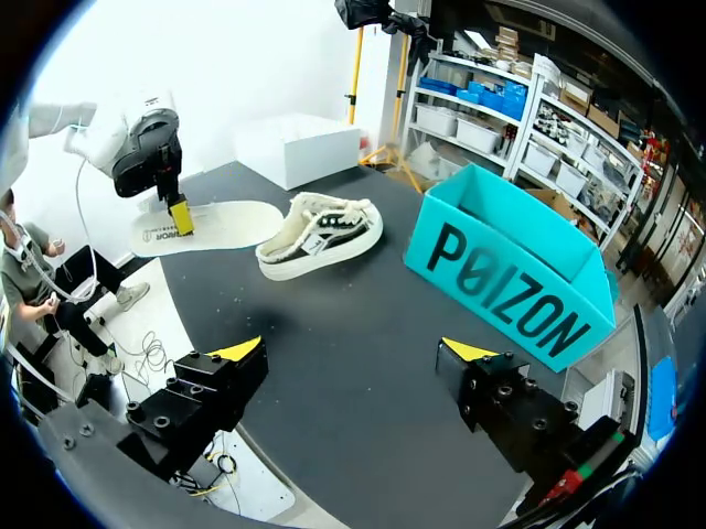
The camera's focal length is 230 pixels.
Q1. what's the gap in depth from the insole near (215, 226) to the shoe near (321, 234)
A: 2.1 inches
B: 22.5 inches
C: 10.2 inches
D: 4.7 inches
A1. D

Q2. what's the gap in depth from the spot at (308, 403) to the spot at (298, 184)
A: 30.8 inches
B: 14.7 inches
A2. B

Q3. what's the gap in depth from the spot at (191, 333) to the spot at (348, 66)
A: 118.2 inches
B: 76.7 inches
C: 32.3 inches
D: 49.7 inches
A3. D

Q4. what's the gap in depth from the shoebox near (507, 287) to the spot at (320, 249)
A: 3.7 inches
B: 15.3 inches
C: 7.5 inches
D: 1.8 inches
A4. A

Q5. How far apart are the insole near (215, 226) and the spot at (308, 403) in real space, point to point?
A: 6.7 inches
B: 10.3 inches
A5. B

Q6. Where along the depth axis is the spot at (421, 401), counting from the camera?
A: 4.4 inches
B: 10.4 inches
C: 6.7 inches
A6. B

